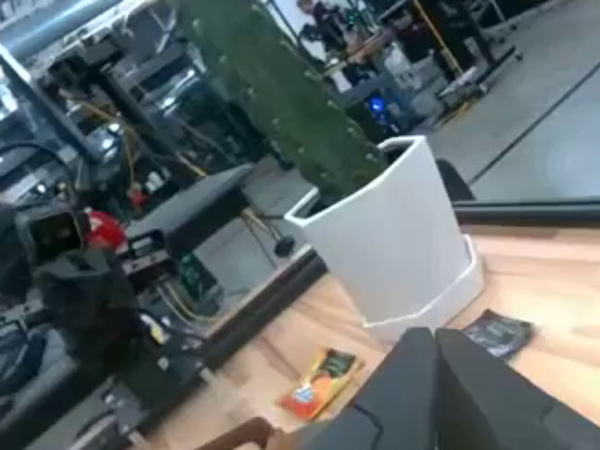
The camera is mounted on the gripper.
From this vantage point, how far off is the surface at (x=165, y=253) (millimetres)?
631 millimetres, roughly.
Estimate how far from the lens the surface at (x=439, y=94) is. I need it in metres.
About 5.051 metres.
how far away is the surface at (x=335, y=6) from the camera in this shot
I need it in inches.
Roughly 203.9 inches.
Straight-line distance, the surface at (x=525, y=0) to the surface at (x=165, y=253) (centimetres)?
Looks like 556.7 centimetres.
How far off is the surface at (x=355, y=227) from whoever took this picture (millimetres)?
Roughly 468 millimetres from the viewpoint.
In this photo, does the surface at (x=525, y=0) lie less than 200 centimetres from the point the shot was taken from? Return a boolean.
false
